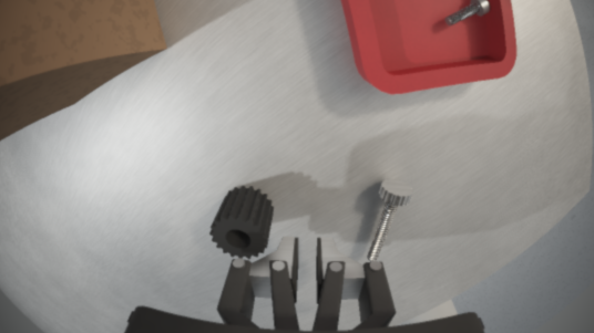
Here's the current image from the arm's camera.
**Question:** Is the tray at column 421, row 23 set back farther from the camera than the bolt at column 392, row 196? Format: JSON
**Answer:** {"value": false}

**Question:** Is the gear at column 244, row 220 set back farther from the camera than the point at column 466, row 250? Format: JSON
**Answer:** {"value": false}

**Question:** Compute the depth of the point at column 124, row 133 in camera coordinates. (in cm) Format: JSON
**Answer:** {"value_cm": 10.4}

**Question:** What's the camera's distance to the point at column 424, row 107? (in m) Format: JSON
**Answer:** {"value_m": 0.093}

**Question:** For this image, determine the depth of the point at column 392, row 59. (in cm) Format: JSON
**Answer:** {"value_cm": 8.3}

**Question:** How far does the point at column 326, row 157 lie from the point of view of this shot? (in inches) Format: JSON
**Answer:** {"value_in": 4.1}

